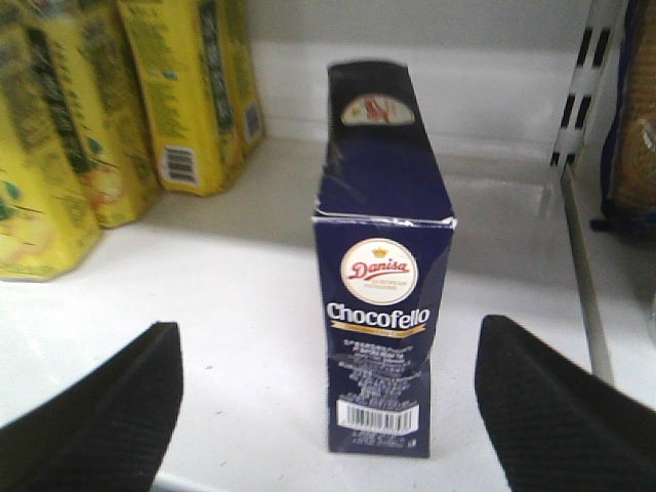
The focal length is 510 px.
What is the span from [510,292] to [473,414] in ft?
0.317

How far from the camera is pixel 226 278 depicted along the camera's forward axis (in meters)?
0.326

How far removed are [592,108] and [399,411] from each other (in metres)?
0.310

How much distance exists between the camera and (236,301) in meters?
0.307

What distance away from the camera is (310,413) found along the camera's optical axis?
241mm

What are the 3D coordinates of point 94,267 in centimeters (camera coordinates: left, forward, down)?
(15.5, 33.8, 2.6)

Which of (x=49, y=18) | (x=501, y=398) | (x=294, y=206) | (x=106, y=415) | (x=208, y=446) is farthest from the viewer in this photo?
(x=294, y=206)

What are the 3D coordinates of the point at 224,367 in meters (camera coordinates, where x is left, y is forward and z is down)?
(0.055, 0.265, 0.073)

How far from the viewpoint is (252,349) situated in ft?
0.904

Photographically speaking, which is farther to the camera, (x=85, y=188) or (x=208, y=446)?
(x=85, y=188)

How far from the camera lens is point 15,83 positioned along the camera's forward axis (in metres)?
0.263

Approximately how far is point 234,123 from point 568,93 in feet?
0.862

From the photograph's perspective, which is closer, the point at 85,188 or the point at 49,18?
the point at 49,18

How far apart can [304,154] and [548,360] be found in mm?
397

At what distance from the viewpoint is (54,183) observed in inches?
11.71

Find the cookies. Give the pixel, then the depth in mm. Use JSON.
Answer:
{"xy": [381, 309], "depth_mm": 167}

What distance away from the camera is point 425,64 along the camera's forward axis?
1.356 feet

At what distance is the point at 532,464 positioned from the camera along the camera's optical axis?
9.3 cm
